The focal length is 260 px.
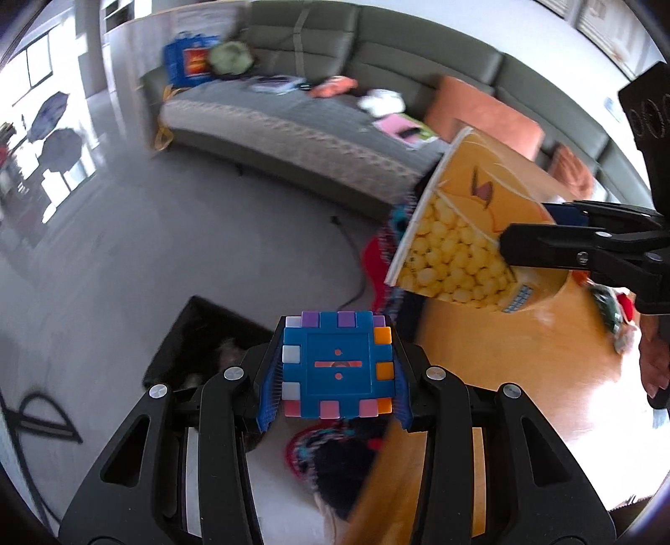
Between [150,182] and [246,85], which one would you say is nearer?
[246,85]

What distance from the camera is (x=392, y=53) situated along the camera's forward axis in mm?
942

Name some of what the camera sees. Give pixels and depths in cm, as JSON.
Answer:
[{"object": "colourful knitted mat", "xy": [335, 453], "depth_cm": 29.4}, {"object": "cup", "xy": [465, 227], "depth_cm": 9.9}, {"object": "wooden table", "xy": [503, 356], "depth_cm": 19.7}, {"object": "black bin", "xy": [205, 348], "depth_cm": 71.4}, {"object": "blue puzzle cube", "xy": [338, 371], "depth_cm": 8.0}]

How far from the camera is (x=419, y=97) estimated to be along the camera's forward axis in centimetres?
98.8

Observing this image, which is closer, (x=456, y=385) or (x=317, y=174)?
(x=456, y=385)

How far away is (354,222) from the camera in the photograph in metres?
1.177

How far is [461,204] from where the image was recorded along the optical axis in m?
0.099

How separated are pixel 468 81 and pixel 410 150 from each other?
2.065 feet

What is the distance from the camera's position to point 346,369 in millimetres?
81

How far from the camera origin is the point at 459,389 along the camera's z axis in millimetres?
63

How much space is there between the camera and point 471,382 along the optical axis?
180 mm

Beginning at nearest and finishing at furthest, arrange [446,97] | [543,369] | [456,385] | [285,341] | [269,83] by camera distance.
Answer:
[456,385]
[285,341]
[543,369]
[446,97]
[269,83]

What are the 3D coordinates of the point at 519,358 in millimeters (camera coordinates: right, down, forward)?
(180, 89, 198)

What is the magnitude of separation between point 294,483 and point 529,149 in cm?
159.4

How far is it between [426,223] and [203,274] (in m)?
0.994

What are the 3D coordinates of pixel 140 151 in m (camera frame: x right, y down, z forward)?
(-1.384, -0.818, 1.287)

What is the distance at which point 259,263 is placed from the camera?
0.989m

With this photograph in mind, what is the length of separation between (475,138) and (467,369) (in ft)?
0.577
